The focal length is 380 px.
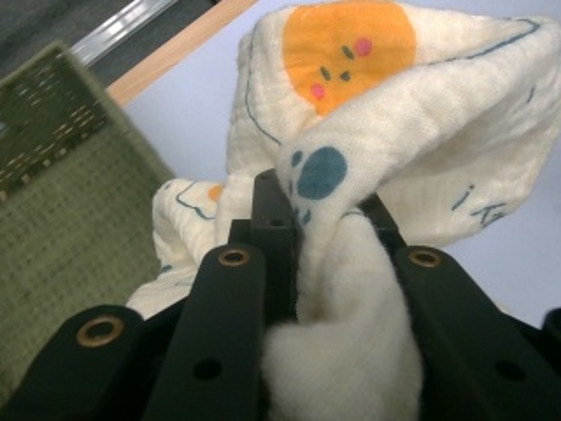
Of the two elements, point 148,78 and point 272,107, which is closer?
point 272,107

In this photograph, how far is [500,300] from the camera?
0.380 meters

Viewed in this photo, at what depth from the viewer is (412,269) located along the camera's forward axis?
0.076m

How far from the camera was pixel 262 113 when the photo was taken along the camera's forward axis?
5.14 inches

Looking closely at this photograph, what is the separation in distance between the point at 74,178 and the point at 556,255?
51.5 cm

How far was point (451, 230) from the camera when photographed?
0.146 meters

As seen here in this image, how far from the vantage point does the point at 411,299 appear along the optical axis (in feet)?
0.228

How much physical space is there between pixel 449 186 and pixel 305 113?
0.194 feet

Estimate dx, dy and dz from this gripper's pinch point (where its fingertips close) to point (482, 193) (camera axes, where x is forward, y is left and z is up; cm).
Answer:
(3.2, -6.6, 0.8)

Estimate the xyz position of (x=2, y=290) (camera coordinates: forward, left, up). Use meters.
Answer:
(0.392, 0.288, -0.083)

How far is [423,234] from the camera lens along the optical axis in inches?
5.70

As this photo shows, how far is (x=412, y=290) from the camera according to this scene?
0.229ft

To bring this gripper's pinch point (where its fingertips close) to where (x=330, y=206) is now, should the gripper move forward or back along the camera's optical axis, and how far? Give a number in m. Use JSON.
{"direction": "back", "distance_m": 0.022}

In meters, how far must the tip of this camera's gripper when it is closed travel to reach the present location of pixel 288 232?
0.026

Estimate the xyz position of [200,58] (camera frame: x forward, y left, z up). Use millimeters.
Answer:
(436, 91, 174)

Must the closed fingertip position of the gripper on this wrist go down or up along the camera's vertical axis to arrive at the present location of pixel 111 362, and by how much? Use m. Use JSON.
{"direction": "down", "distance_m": 0.020}

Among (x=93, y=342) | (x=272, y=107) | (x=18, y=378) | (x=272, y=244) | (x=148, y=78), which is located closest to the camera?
(x=93, y=342)

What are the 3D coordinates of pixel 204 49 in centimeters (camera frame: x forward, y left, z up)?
(43.8, 8.8, 18.5)

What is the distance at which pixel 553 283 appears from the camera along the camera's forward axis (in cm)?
38.2

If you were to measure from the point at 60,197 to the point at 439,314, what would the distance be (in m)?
0.437

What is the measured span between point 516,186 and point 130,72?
42.3 centimetres

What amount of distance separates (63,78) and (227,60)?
0.169 m

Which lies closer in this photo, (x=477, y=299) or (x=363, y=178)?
(x=477, y=299)

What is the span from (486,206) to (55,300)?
1.331 feet

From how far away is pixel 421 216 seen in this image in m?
0.141

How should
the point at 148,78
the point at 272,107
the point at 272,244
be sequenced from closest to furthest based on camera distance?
1. the point at 272,244
2. the point at 272,107
3. the point at 148,78

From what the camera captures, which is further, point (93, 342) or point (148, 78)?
point (148, 78)
